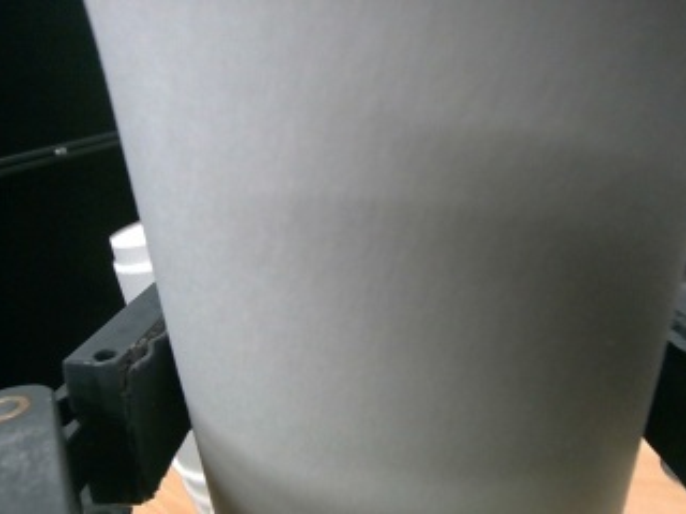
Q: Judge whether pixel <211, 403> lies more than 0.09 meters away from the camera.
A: no
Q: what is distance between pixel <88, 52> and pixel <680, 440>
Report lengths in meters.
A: 1.514 meters
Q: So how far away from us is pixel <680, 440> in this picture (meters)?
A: 0.071 meters
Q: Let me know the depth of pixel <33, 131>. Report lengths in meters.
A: 1.184 meters
